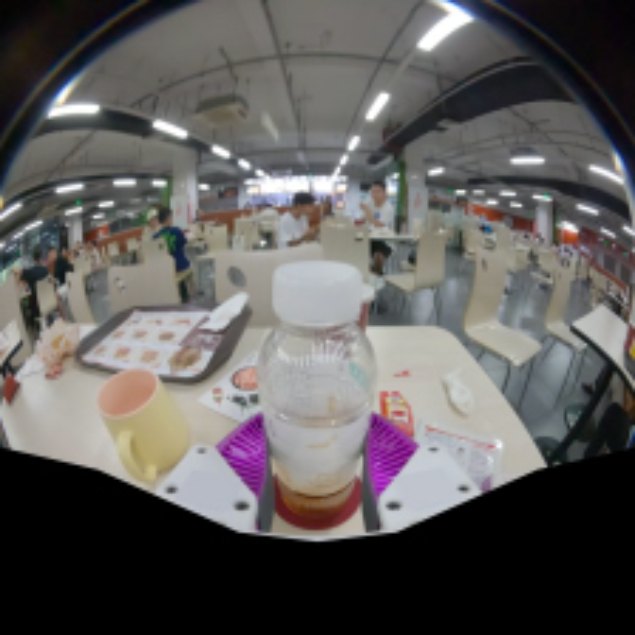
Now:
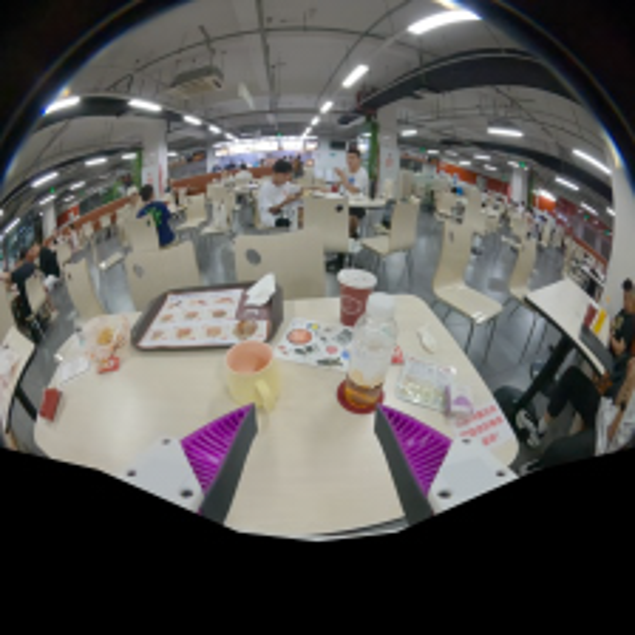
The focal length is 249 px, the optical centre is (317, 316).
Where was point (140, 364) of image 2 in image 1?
[75, 377]
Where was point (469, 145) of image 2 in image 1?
[494, 182]
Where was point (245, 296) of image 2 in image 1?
[206, 319]
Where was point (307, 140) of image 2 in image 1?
[338, 181]
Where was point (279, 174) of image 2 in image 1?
[298, 206]
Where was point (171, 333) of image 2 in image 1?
[111, 350]
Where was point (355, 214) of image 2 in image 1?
[381, 250]
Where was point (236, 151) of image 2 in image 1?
[268, 190]
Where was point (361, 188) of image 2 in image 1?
[386, 222]
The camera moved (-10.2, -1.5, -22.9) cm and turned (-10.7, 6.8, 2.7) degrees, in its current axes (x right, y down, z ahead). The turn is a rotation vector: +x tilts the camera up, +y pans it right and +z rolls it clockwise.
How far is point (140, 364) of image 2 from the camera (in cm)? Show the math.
In image 1: (75, 377)
Lens distortion: too large to triangulate
Depth ~ 48.5 cm
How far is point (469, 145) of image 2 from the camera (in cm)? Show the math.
In image 1: (494, 182)
Lens distortion: too large to triangulate
Depth ~ 515.6 cm
